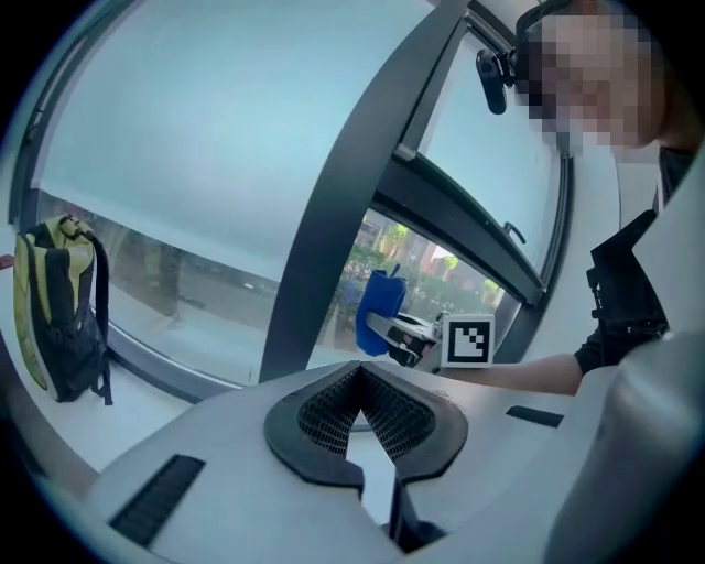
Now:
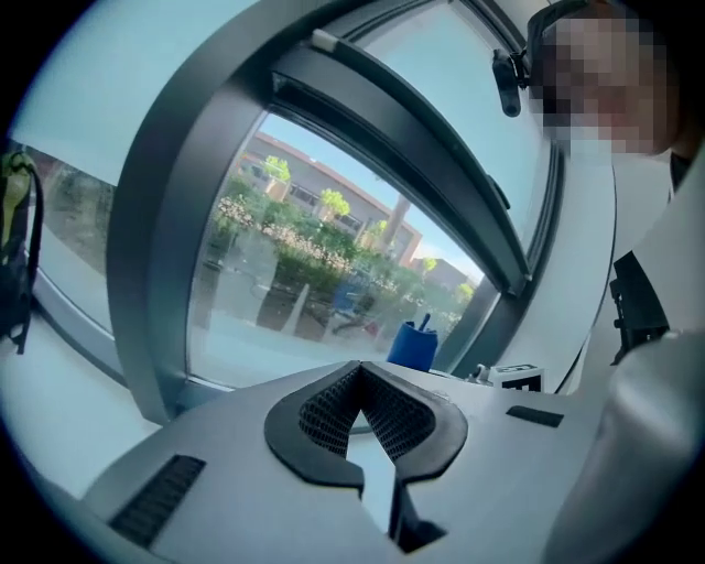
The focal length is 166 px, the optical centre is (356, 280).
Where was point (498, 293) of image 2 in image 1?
[519, 303]
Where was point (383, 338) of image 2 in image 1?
hidden
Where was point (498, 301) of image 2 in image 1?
[519, 310]
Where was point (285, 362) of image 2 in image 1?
hidden
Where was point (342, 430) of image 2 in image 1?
on the gripper
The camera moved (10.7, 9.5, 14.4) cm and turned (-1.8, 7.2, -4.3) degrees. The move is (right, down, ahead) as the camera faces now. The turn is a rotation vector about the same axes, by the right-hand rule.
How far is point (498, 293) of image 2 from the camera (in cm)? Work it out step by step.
Match in image 1: (519, 303)
Lens distortion: too large to triangulate
Depth by eye ~ 56.1 cm
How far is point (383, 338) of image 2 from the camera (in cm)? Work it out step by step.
Match in image 1: hidden, so can't triangulate
Depth by eye ~ 44.4 cm
